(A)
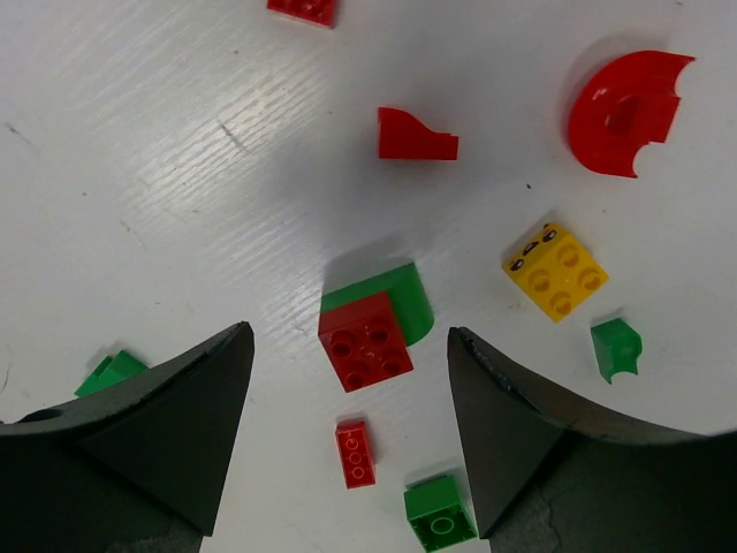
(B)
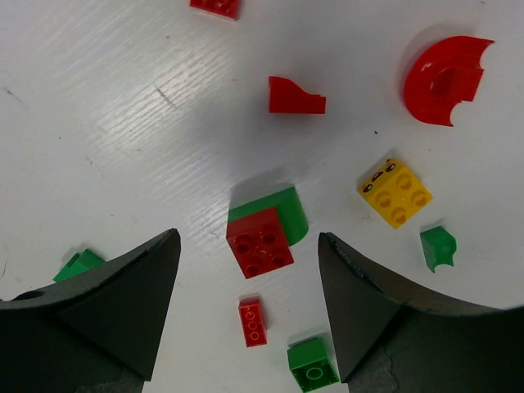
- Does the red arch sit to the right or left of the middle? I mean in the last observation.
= right
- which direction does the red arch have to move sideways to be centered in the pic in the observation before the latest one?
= left
